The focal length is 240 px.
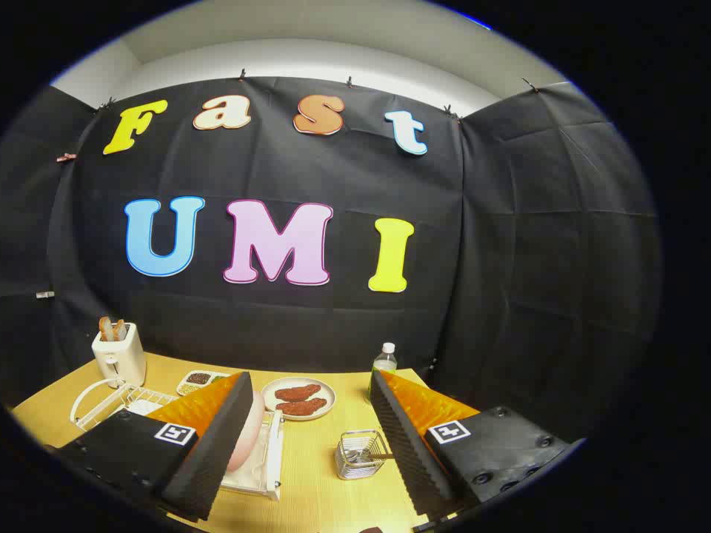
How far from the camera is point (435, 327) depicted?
0.97 metres

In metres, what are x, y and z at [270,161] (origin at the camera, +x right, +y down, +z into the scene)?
(-0.272, -0.416, 0.718)

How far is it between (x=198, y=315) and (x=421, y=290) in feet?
2.69

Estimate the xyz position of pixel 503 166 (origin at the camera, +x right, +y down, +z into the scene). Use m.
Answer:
(0.671, -0.500, 0.826)

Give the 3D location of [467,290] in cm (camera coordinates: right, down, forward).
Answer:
(48.8, 11.1, 96.3)

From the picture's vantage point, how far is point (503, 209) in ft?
2.77

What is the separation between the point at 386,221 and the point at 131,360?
0.96 m

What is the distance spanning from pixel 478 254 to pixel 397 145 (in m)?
0.61

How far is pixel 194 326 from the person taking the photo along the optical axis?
0.65 metres

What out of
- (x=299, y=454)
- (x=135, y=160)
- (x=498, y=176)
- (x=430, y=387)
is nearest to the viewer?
(x=299, y=454)

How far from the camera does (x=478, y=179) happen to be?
94.2cm

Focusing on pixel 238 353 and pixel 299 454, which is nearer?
pixel 299 454

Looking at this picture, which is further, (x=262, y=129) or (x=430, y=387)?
(x=430, y=387)

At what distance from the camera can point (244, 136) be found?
26.82 inches

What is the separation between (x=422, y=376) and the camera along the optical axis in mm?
992

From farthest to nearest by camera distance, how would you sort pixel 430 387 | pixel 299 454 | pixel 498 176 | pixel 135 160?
1. pixel 430 387
2. pixel 498 176
3. pixel 135 160
4. pixel 299 454

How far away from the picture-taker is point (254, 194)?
2.313ft

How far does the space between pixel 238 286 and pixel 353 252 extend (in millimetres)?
401

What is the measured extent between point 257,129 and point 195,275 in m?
0.63

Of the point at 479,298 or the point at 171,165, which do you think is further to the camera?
the point at 479,298

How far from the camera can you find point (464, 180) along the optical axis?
1.00 metres

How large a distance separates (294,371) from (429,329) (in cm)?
57.5

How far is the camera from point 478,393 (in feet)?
2.59
